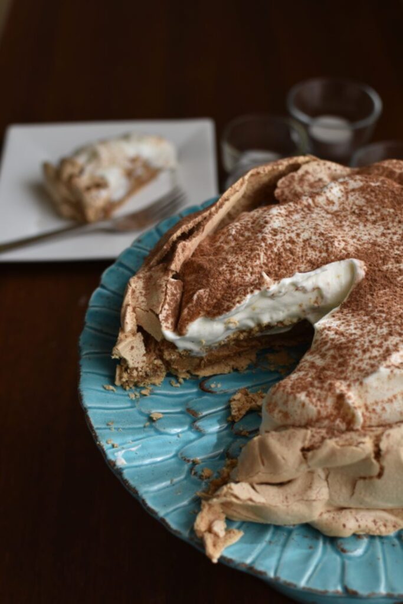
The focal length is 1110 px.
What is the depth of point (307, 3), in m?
0.987
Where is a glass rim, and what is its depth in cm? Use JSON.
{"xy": [339, 81], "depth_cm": 85.2}
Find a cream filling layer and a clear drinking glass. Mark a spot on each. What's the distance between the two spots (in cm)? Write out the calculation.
Cream filling layer: at (276, 305), depth ≈ 57.0 cm
Clear drinking glass: at (335, 115), depth ≈ 86.6 cm
Offset in the image plane ≈ 16.1 cm
Depth offset = 86.6 - 57.0 = 29.6 cm
Distance = √(offset in the image plane² + depth offset²) = √(16.1² + 29.6²) = 33.7 cm
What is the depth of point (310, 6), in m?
0.984
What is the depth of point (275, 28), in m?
0.958
